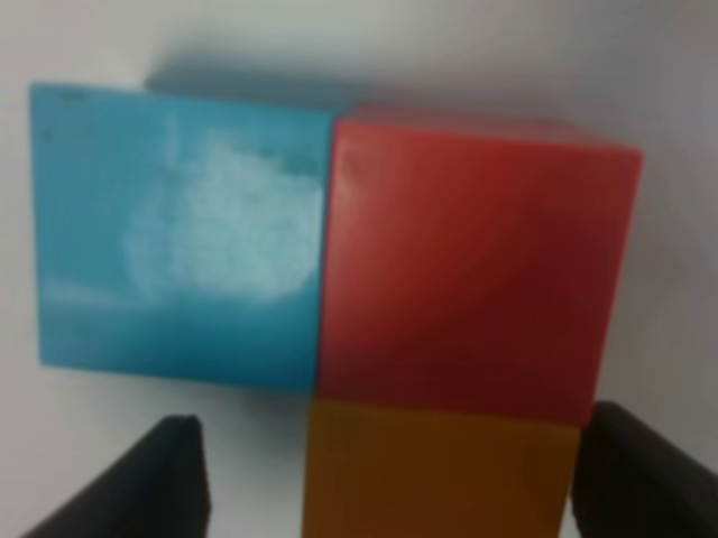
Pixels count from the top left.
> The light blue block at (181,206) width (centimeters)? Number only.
3.9
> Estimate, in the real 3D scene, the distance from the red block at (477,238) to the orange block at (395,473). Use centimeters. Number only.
3.8
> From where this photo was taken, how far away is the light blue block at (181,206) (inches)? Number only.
3.6
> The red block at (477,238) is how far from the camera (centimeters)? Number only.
9.1
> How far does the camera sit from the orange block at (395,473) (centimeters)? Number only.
10.3
